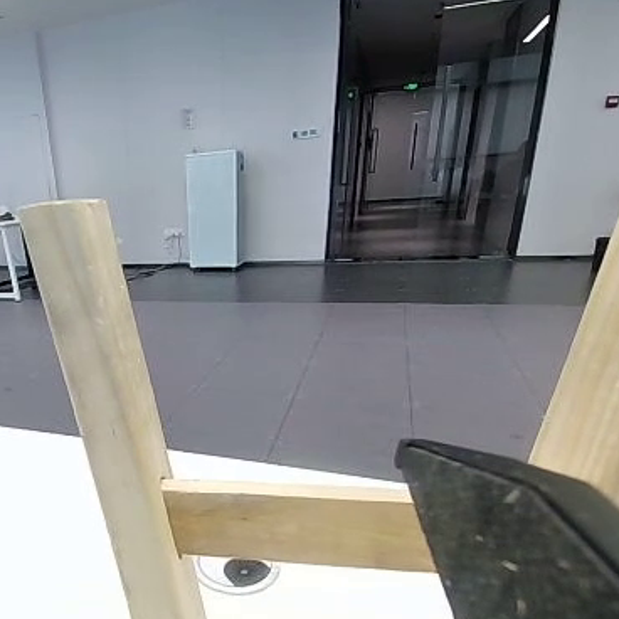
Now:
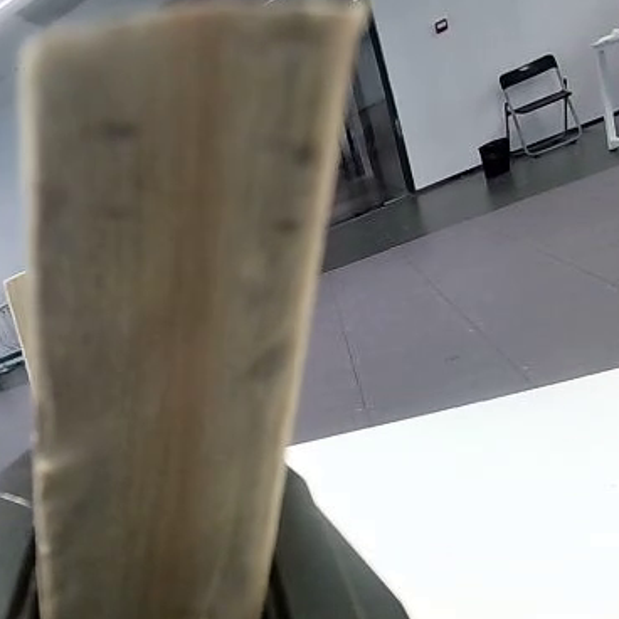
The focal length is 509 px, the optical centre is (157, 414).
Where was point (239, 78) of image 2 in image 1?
moved
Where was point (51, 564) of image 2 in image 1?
moved
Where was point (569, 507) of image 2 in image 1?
out of view
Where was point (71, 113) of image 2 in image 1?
moved
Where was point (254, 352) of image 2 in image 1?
moved
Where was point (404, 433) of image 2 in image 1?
out of view
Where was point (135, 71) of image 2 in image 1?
moved
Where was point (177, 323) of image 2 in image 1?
moved
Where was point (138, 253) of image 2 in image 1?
moved
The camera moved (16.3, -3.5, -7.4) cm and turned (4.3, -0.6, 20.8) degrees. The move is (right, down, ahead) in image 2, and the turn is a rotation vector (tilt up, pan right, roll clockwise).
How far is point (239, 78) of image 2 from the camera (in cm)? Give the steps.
Same point in image 1: it moved, so can't triangulate
Depth by eye ≈ 4.6 cm
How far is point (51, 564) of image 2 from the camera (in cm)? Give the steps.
Same point in image 1: it moved, so can't triangulate
Depth by eye ≈ 5.8 cm
